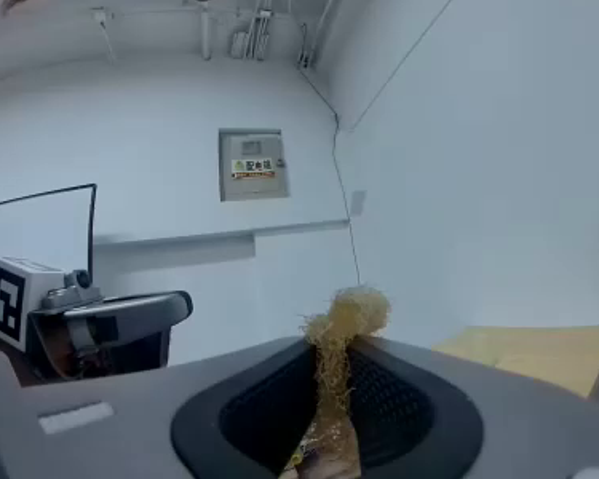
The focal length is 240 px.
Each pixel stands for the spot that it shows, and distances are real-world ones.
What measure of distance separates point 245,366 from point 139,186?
1.758 meters

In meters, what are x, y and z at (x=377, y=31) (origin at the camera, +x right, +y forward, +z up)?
(0.461, 1.147, 1.309)

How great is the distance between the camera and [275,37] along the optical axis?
5.420ft

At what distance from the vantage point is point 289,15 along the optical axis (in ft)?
4.754

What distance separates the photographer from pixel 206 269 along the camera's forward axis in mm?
1551

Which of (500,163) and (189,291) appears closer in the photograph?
(500,163)

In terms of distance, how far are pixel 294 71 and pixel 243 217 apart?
1442 mm

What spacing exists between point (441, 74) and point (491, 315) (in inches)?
43.13

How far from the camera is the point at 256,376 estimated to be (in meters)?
0.075

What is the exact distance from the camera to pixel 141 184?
145.3cm

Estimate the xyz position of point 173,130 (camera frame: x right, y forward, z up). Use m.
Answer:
(-0.926, 1.562, 0.764)

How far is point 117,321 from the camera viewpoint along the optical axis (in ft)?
0.544

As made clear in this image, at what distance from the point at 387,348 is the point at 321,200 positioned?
63.75 inches

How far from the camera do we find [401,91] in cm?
110.2

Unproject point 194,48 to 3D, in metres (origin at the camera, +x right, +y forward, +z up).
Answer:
(-0.964, 1.671, 1.614)

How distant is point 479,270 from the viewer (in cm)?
84.7

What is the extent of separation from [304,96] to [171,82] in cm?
110.5

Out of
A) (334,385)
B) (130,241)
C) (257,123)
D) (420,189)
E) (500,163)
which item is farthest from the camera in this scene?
(257,123)

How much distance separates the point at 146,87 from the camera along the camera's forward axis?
1.577 metres

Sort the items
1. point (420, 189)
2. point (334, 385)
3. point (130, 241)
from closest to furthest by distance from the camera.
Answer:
point (334, 385) → point (420, 189) → point (130, 241)

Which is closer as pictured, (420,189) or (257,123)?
(420,189)

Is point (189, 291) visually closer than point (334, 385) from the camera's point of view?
No

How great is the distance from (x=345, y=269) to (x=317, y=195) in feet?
1.813
